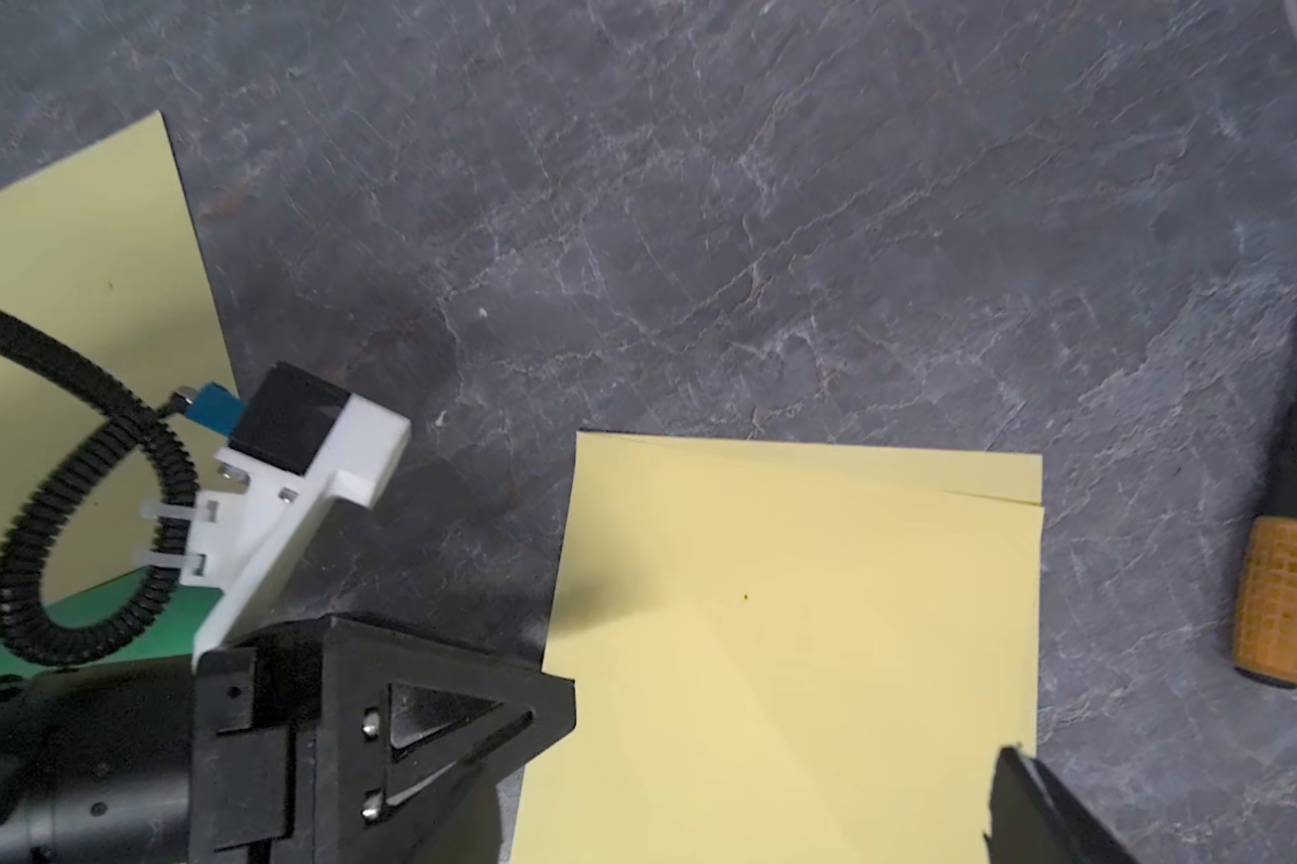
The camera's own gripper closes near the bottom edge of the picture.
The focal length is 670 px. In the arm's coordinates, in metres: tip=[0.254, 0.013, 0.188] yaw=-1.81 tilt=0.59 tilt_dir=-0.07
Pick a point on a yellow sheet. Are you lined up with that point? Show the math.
Yellow sheet: at (794, 630)
Going straight down, the gripper lands at: (784, 630)
Error right in the picture ≈ 0.005 m
Error up in the picture ≈ 0.000 m
Picture right, in the arm's axes = (cos(yaw), sin(yaw)) = (cos(-1.81), sin(-1.81)) = (-0.237, -0.972)
Picture up, in the arm's axes = (-sin(yaw), cos(yaw)) = (0.972, -0.237)
Move = error right · picture right + error up · picture up = 0.005 · (-0.237, -0.972) + 0.000 · (0.972, -0.237) = (-0.001, -0.005) m
New position = tip + move = (0.254, 0.013) + (-0.001, -0.005) = (0.253, 0.008) m
Distance to move = √((-0.001)² + (-0.005)²) = 0.005 m
Lined up (within 0.02 m)? 0.005 < 0.02, so yes
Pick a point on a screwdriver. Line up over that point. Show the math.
Screwdriver: at (1278, 597)
Going straight down, the gripper lands at: (784, 630)
Error right in the picture ≈ 0.176 m
Error up in the picture ≈ 0.017 m
Picture right, in the arm's axes = (cos(yaw), sin(yaw)) = (cos(-1.81), sin(-1.81)) = (-0.237, -0.972)
Picture up, in the arm's axes = (-sin(yaw), cos(yaw)) = (0.972, -0.237)
Move = error right · picture right + error up · picture up = 0.176 · (-0.237, -0.972) + 0.017 · (0.972, -0.237) = (-0.025, -0.175) m
New position = tip + move = (0.254, 0.013) + (-0.025, -0.175) = (0.229, -0.162) m
Distance to move = √((-0.025)² + (-0.175)²) = 0.177 m
Lined up before the move (within 0.02 m)? 0.177 ≥ 0.02, so no
